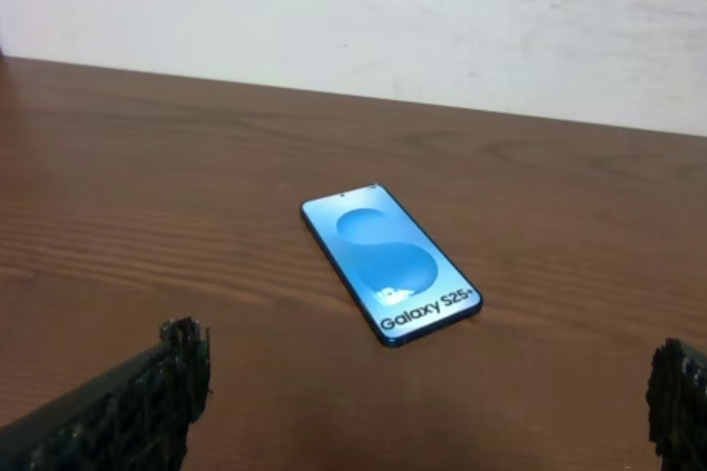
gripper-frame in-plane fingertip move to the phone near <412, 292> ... Left 1.0 centimetres, down 13.2 centimetres
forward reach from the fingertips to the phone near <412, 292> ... 19.8 centimetres
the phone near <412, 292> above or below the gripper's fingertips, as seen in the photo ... Above
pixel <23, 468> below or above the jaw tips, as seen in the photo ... Below
